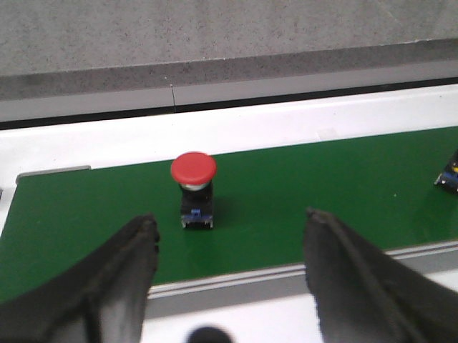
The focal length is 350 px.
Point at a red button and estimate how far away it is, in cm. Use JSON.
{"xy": [193, 168], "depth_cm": 29.5}
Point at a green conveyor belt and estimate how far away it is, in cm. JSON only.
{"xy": [374, 181], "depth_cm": 37.8}
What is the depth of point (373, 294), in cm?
7.5
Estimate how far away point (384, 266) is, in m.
0.08
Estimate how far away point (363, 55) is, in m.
0.54
